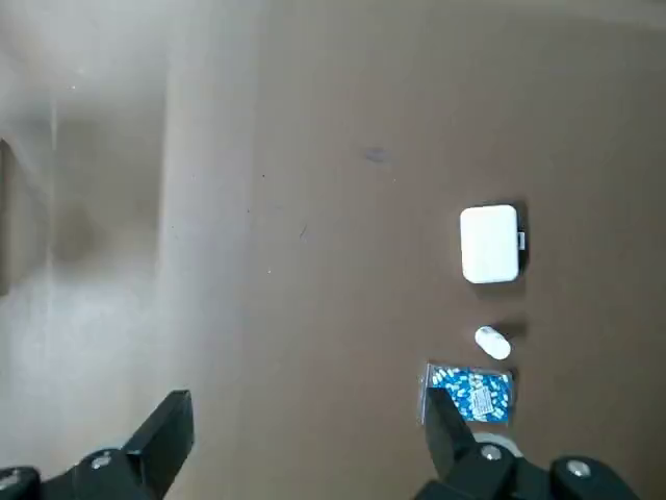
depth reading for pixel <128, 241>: 0.601m
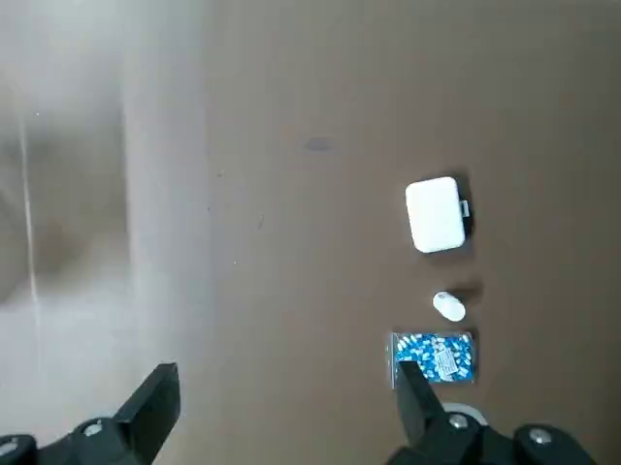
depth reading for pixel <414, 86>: 0.579m
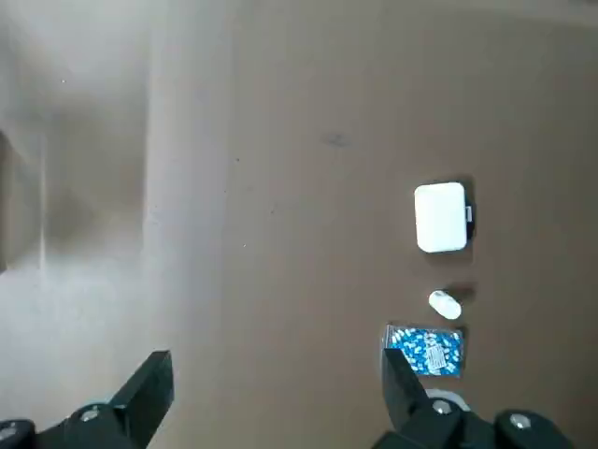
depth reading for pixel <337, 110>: 0.584m
